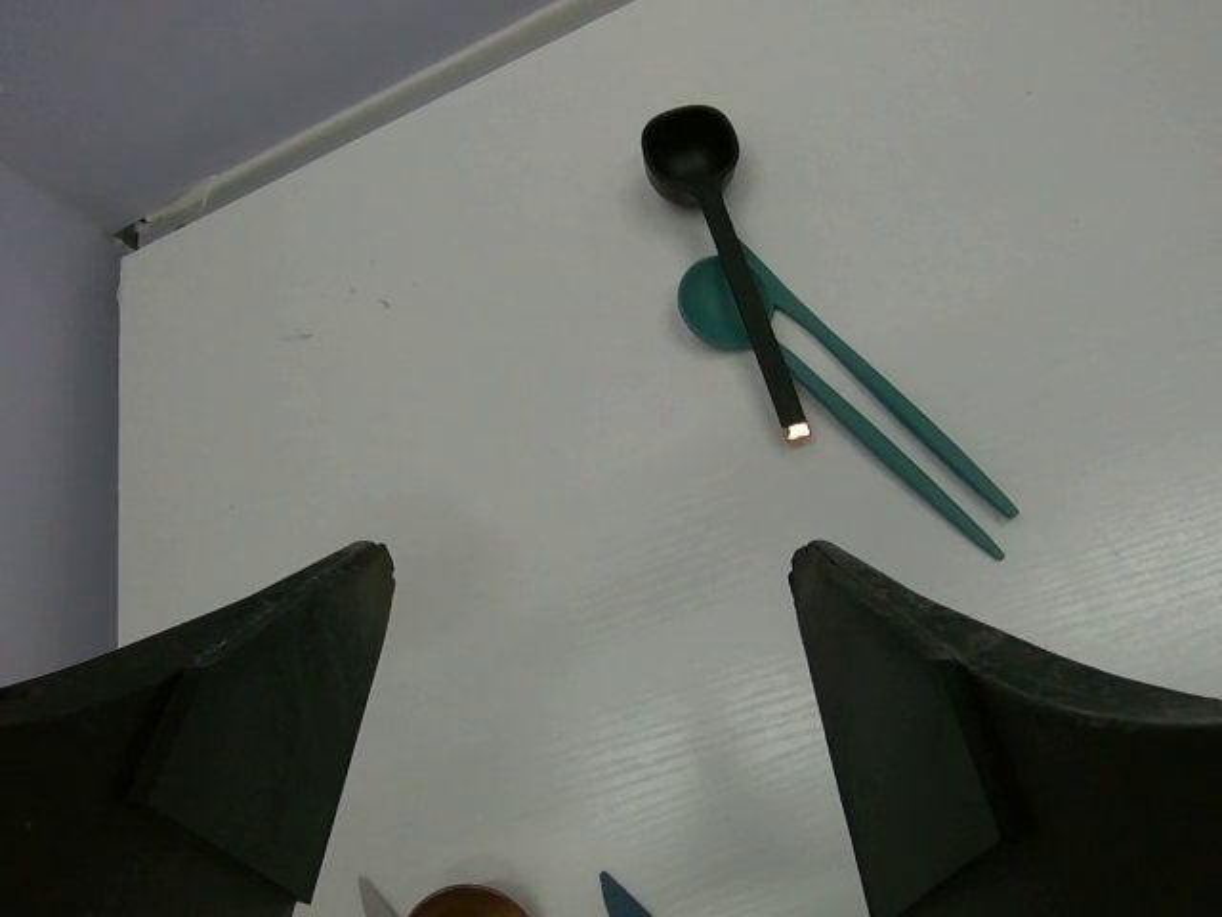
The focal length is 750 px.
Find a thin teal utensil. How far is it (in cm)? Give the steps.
Pixel: (892, 400)
Edges: (753, 270), (1015, 515)
Size in pixels = √((1015 - 753)² + (515 - 270)²) = 359 px
True size ≈ 15.4 cm
Distance from the camera = focal length · true size / size in pixels = 750 · 15.4 / 359 = 32.2 cm
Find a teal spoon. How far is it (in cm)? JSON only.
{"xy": [707, 304], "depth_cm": 33.6}
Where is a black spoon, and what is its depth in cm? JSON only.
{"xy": [690, 144], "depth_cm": 36.2}
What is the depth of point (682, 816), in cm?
27.4
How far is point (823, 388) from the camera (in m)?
0.312
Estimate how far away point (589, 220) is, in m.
0.387
